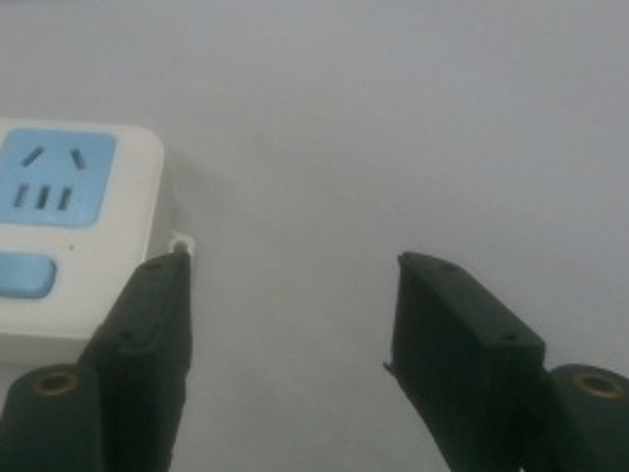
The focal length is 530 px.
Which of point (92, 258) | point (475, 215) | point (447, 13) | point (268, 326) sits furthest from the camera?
point (447, 13)

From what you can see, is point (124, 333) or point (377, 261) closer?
point (124, 333)

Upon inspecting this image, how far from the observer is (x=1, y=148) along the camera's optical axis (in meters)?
0.15

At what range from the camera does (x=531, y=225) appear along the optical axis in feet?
0.64

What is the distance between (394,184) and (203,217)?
0.07 meters

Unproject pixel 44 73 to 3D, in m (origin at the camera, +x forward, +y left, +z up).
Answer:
(0.203, 0.110, 0.067)

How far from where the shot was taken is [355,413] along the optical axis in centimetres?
15.3

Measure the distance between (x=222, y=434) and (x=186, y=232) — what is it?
6.8cm

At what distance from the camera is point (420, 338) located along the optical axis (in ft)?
0.30

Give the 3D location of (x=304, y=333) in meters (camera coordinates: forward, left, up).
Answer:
(0.163, 0.003, -0.030)

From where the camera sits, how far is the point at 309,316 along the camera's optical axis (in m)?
0.17

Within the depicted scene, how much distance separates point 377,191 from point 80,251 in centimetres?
10.5

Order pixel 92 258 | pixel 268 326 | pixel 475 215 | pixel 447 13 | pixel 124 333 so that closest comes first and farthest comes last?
pixel 124 333 < pixel 92 258 < pixel 268 326 < pixel 475 215 < pixel 447 13

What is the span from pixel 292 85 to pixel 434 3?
0.282 feet

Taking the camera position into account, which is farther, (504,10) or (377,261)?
(504,10)

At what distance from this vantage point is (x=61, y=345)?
0.13 meters

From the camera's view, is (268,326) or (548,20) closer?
(268,326)

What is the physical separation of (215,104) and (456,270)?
0.14 meters

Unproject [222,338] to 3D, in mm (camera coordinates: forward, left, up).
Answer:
(158, 28, -32)

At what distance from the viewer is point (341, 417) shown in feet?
0.50

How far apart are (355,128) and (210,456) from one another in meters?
0.13

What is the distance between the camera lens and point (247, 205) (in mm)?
183

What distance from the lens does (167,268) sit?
0.303 ft
